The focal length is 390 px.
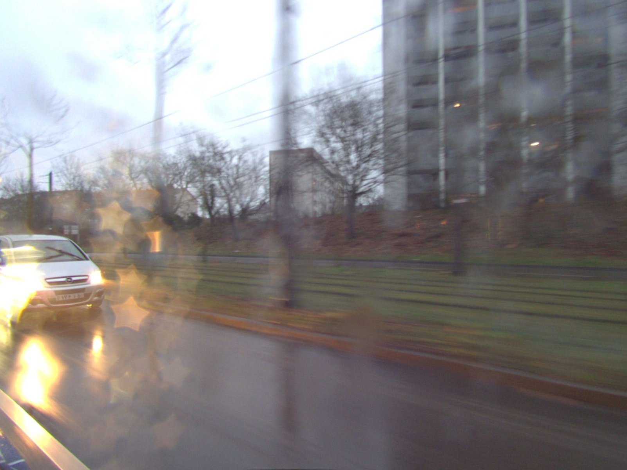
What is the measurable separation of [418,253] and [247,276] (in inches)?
579

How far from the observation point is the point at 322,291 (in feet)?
32.5

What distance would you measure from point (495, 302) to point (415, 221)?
22.2 metres

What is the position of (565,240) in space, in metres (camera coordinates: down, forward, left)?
(0.29, 22.29, -13.89)

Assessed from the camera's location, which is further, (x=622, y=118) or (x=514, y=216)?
(x=514, y=216)

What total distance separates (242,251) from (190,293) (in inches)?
1029

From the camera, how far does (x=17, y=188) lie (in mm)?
41299

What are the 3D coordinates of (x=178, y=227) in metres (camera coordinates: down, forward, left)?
(-0.95, 48.57, 17.12)

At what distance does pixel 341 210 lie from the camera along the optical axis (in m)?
36.3

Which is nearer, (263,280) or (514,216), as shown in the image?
(263,280)

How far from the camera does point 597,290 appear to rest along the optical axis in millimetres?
10485

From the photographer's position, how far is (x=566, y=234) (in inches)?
889

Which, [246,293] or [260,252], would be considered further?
[260,252]

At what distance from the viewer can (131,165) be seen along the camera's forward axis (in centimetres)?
2983

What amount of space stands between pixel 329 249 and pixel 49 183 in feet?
98.0

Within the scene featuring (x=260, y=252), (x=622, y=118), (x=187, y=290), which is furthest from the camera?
(x=260, y=252)

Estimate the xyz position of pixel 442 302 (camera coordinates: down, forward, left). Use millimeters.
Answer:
(1341, 8189, -2645)

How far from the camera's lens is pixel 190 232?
46289 millimetres

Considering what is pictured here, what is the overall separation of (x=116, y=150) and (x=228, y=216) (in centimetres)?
1700

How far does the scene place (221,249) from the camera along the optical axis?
37738 millimetres

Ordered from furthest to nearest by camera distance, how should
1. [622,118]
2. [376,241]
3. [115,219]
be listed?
[115,219] → [376,241] → [622,118]

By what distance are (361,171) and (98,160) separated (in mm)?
20029

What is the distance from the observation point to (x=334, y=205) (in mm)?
36452
